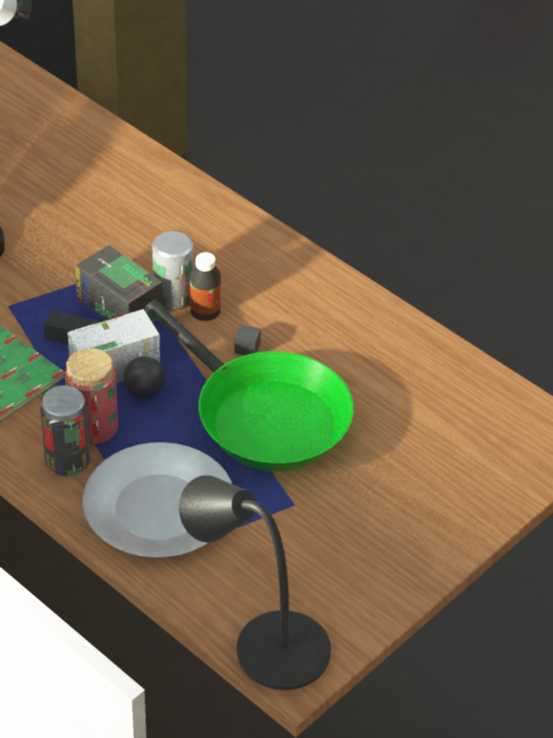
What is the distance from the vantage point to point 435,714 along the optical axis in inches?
133.46

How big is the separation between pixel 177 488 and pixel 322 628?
34.0 cm

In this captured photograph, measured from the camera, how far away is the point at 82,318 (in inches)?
118.99

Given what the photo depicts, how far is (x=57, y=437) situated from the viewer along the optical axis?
2.761 meters

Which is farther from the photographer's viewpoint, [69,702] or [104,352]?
[104,352]

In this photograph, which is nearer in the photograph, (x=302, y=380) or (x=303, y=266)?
(x=302, y=380)

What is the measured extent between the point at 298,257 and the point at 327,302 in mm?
121

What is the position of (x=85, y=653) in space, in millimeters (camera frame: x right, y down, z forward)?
(-219, 326, 2137)

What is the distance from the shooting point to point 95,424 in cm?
283.7

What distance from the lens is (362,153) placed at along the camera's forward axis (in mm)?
4543

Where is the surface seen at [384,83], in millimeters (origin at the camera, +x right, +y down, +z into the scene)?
(274, -726, 4748)

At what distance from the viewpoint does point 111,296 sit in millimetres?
3018

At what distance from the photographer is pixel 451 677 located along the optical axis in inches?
135.77

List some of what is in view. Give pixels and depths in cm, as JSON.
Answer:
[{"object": "jar", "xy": [96, 390], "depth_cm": 278.6}, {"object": "cube", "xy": [247, 340], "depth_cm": 299.9}]

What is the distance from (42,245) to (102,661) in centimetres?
122.0

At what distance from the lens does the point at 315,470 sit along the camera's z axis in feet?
9.351

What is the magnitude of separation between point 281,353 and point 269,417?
0.112 meters

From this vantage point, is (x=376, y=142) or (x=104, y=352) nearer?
(x=104, y=352)
